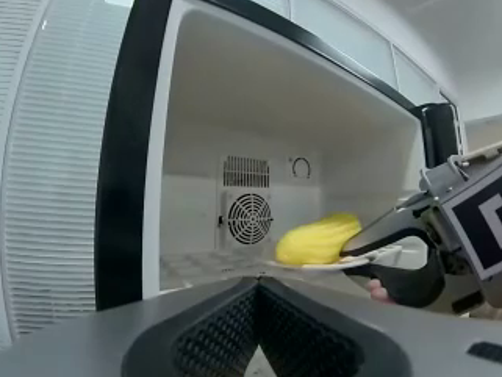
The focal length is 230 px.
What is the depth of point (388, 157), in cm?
35.2
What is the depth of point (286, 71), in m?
0.193
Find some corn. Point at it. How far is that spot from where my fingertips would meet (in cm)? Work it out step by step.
Where the fingertips would meet: pixel (273, 273), depth ≈ 11.0 cm
Corn: pixel (315, 243), depth ≈ 20.9 cm
Forward = object depth − fingertip depth = 20.9 − 11.0 = 9.9 cm
Right of the fingertips ≈ 4.5 cm
Down from the fingertips ≈ 1.9 cm
Straight-line distance = √(forward² + right² + down²) = √(9.9² + 4.5² + 1.9²) = 11.0 cm
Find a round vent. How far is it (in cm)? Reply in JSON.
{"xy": [249, 218], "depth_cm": 35.5}
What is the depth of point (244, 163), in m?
0.373
